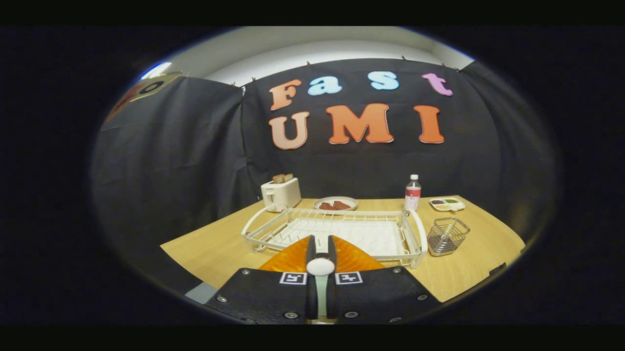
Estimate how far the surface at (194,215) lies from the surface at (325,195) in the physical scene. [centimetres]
87.6 cm

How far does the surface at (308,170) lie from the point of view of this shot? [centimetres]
96.7 cm

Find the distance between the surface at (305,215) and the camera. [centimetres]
63.8 cm

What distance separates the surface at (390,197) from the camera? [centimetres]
81.8 cm

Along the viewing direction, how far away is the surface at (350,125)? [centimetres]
83.4 cm

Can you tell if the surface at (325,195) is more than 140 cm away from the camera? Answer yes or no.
No

